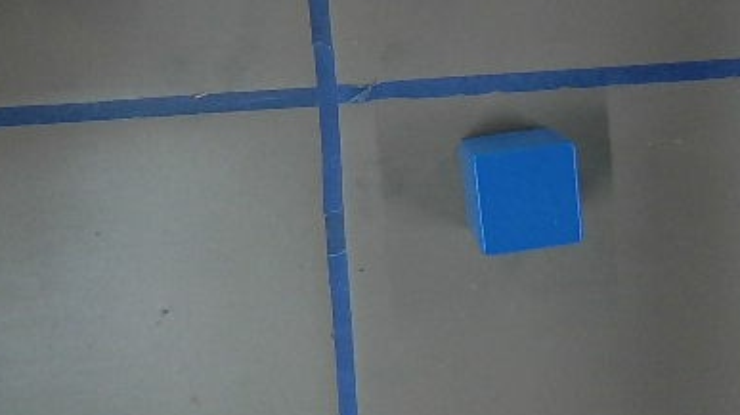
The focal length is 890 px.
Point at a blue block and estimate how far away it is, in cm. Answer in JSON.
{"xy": [522, 176], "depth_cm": 41.3}
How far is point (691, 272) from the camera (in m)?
0.475
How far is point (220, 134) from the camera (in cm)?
45.4
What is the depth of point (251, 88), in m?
0.450
